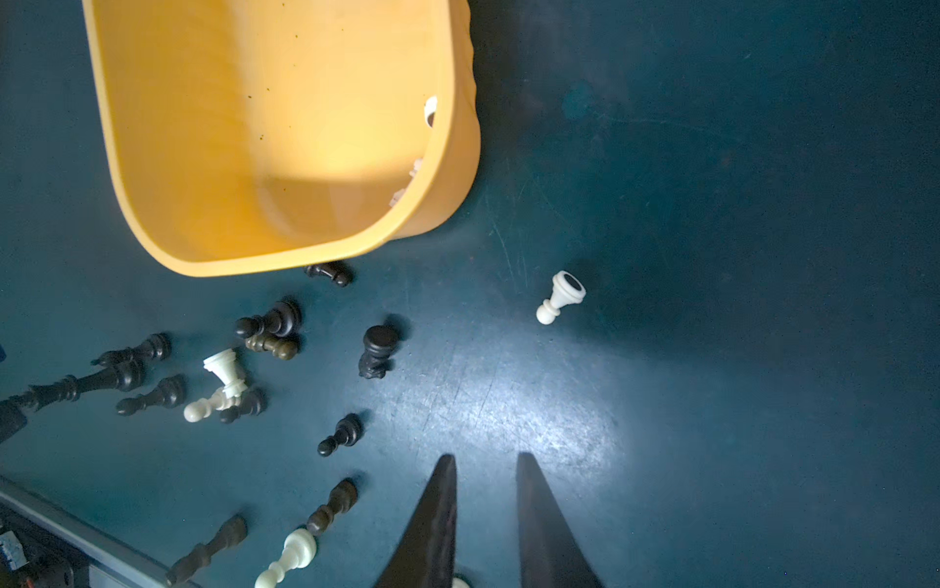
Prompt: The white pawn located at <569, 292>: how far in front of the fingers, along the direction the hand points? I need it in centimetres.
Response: 7.0

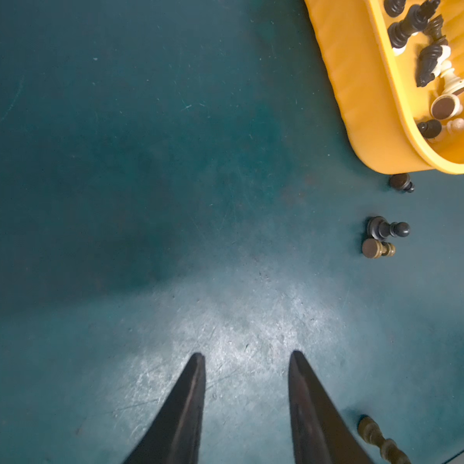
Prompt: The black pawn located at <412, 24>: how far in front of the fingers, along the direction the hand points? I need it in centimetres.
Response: 15.5

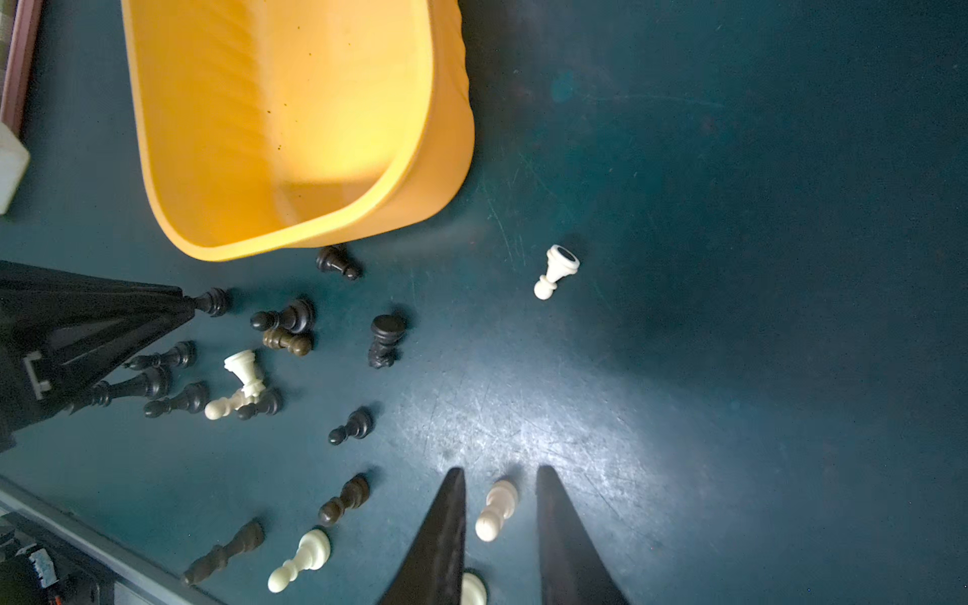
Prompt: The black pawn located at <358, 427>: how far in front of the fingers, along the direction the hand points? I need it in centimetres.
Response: 8.7

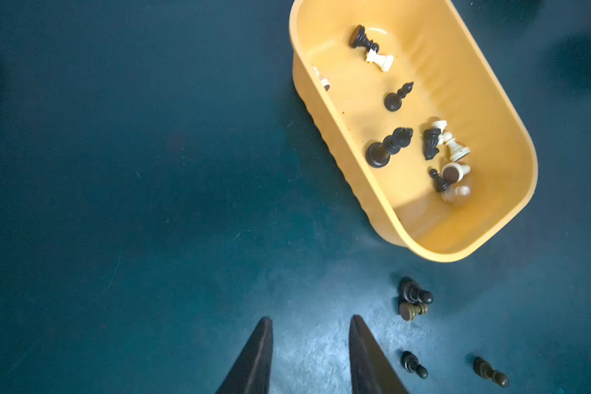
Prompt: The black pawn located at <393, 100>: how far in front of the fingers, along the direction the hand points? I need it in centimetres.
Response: 20.9

